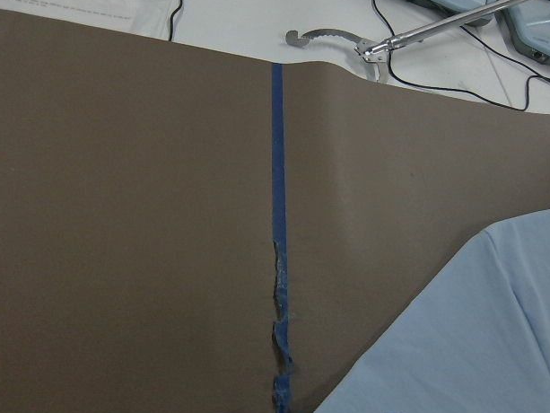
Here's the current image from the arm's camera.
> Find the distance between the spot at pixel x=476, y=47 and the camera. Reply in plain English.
Seen from the camera, the spot at pixel x=476, y=47 lies at a depth of 730 millimetres.
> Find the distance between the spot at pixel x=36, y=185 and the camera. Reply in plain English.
Seen from the camera, the spot at pixel x=36, y=185 lies at a depth of 278 millimetres.
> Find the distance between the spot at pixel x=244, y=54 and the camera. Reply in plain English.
Seen from the camera, the spot at pixel x=244, y=54 lies at a depth of 569 millimetres.
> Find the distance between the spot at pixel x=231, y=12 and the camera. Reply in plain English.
Seen from the camera, the spot at pixel x=231, y=12 lies at a depth of 614 millimetres.
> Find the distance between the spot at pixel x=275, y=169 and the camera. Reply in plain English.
Seen from the camera, the spot at pixel x=275, y=169 lies at a depth of 332 millimetres.
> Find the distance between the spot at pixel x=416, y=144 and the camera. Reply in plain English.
Seen from the camera, the spot at pixel x=416, y=144 lies at a depth of 388 millimetres.
